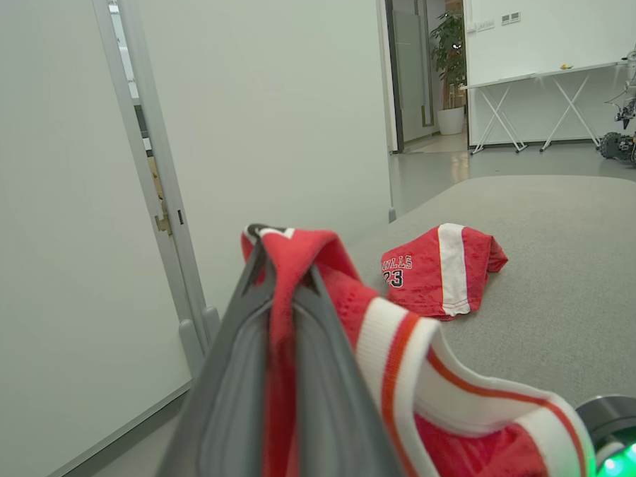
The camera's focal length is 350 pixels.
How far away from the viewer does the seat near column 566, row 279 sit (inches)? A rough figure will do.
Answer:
Estimated at 22 in.
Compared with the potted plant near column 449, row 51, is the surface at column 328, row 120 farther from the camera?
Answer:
no
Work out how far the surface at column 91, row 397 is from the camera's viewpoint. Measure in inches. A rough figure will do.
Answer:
About 26 in from the camera.
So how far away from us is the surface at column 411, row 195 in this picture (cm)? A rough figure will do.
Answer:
Roughly 280 cm from the viewpoint.
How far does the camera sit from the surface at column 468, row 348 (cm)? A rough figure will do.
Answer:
45 cm from the camera.
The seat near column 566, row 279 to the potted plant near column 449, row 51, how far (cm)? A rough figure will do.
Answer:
My estimate is 502 cm.
